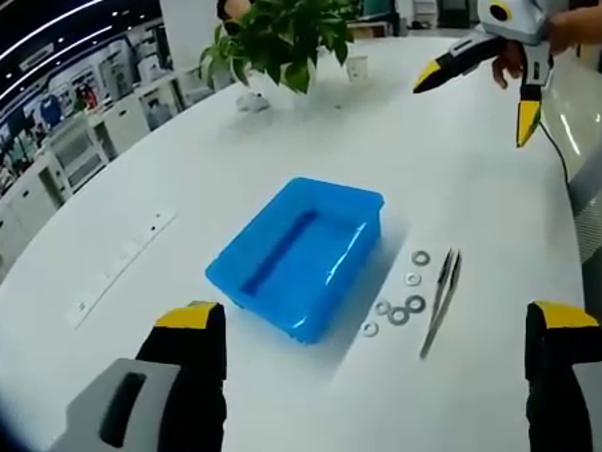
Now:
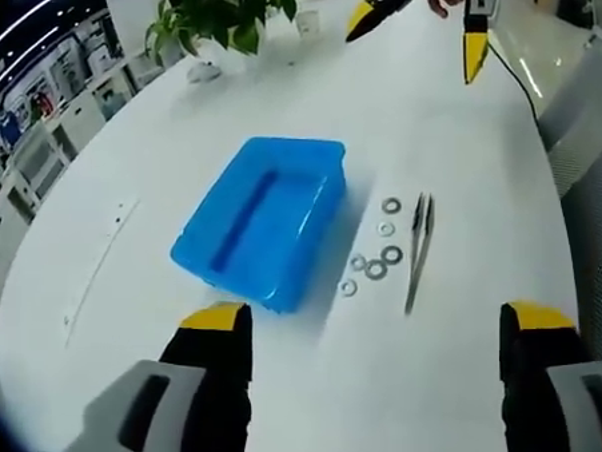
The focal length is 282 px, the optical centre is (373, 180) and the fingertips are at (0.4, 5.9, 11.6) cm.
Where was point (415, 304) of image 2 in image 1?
[431, 351]
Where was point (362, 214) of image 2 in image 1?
[392, 263]
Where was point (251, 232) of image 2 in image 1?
[285, 264]
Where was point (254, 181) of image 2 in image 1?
[294, 217]
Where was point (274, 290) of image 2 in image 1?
[301, 321]
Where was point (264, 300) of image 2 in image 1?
[290, 328]
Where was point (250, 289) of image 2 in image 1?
[278, 316]
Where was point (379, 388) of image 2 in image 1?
[387, 424]
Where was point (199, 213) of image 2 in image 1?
[238, 240]
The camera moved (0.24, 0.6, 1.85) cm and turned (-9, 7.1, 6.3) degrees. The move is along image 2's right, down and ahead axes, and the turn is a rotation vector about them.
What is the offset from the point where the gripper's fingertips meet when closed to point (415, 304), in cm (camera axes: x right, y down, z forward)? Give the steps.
Same point in image 1: (431, 351)
Lens distortion: too large to triangulate
Depth: about 20.9 cm
Right of the camera: about 3.3 cm
Down from the camera: about 10.0 cm
Offset = (right, down, depth) - fingertips = (3.3, 10.0, 20.9) - (0.4, 5.9, 11.6) = (2.9, 4.1, 9.3) cm
Would closing now pinch that exact spot? no
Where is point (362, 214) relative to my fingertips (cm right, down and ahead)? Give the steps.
Same point in image 1: (392, 263)
Lens distortion: small
Corrected for the turn = (392, 263) rotated by (9, -7.1, -6.3) degrees = (363, 216)
Parallax in y = 216 - 214 = 2 px, too small to triangulate
Depth: about 28.0 cm
Right of the camera = (x - centre x) * depth / focal length = (362 - 373) * 28.0 / 282 = -1.1 cm
Down from the camera = (y - centre y) * depth / focal length = (214 - 180) * 28.0 / 282 = 3.4 cm
Offset = (right, down, depth) - fingertips = (-1.1, 3.4, 28.0) - (0.4, 5.9, 11.6) = (-1.5, -2.5, 16.4) cm
Would closing now pinch that exact spot? no
